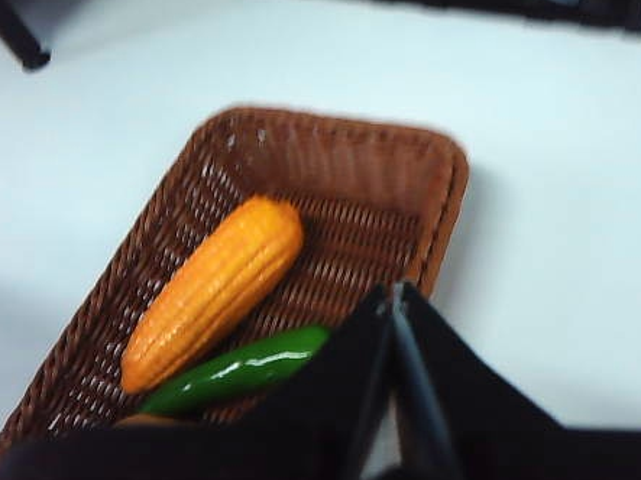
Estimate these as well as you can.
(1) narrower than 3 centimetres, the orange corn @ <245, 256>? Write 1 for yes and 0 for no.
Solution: 0
